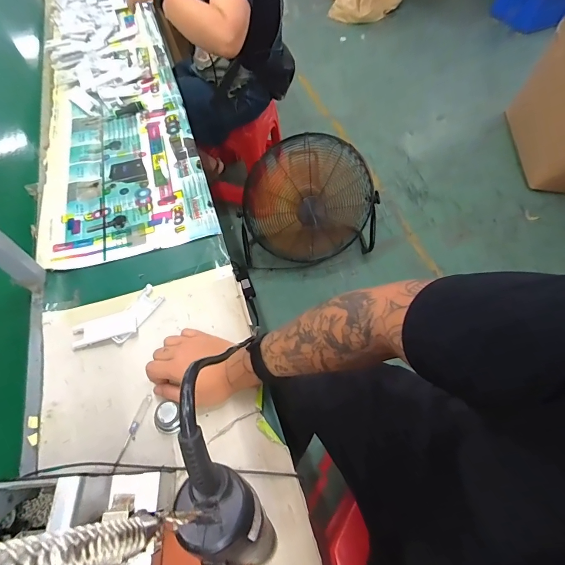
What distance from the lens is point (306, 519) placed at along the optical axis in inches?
16.73

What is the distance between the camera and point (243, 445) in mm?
465

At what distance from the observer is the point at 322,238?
4.360 ft

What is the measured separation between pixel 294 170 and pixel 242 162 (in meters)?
0.279

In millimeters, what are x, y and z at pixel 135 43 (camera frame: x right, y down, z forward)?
(-473, -771, 1078)

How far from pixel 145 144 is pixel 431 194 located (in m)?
1.570

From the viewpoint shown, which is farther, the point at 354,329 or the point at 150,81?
the point at 150,81

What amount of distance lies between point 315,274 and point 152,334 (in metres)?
1.037

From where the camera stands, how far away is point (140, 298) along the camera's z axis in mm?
581

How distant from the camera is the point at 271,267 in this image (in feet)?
5.104

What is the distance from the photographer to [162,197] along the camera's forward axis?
27.97 inches

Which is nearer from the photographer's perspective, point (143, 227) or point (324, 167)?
point (143, 227)

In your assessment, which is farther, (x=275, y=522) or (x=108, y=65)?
(x=108, y=65)

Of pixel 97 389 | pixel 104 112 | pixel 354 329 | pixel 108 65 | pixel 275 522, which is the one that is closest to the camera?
pixel 354 329

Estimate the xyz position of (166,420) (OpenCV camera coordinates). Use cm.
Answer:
(-16.3, 19.3, 47.0)

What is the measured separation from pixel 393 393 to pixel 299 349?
22.5 centimetres

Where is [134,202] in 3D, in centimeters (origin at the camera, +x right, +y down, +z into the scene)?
(-31.2, -16.9, 70.6)

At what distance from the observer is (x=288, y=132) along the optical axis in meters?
2.205

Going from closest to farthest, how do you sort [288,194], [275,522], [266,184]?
[275,522] < [288,194] < [266,184]

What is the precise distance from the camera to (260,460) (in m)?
0.459

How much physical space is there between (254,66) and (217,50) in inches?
10.98

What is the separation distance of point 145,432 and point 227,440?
4.74 inches

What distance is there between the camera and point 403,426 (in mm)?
517
